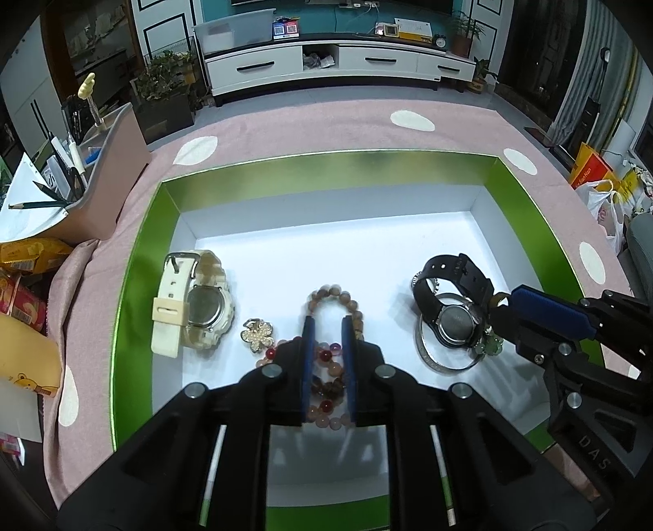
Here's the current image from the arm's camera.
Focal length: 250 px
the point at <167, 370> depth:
12.7 cm
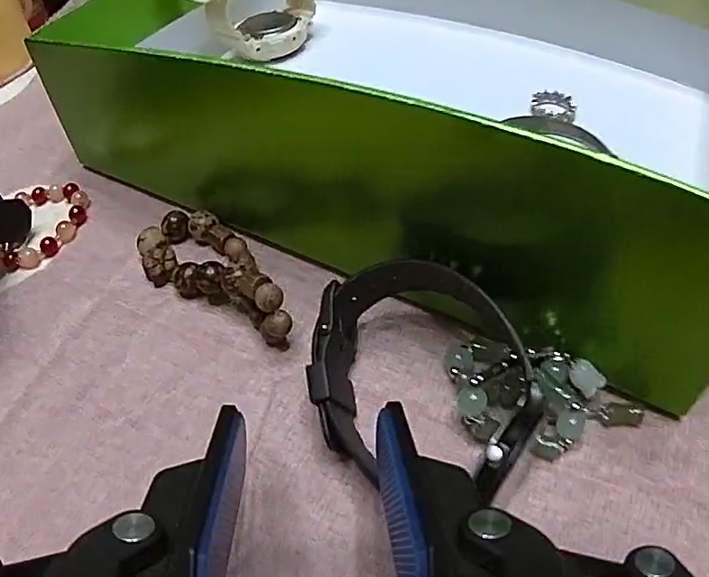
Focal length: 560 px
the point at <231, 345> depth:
17.2 cm
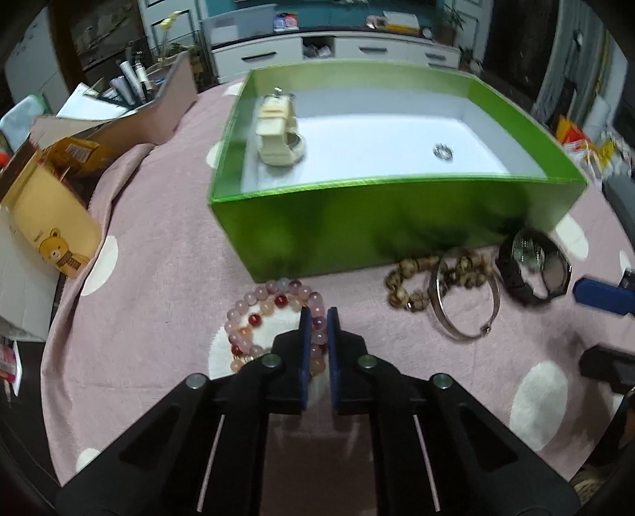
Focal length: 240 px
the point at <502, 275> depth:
13.5 cm
